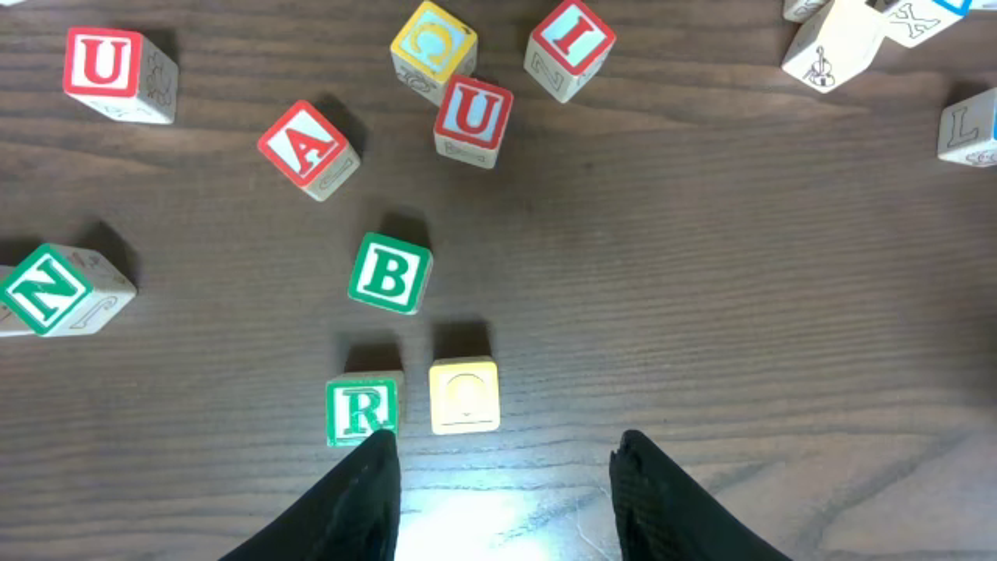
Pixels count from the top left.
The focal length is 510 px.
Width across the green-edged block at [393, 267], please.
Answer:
3.2 cm.
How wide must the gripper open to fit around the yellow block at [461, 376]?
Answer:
3.0 cm.
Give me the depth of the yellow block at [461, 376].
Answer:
22.1 cm.
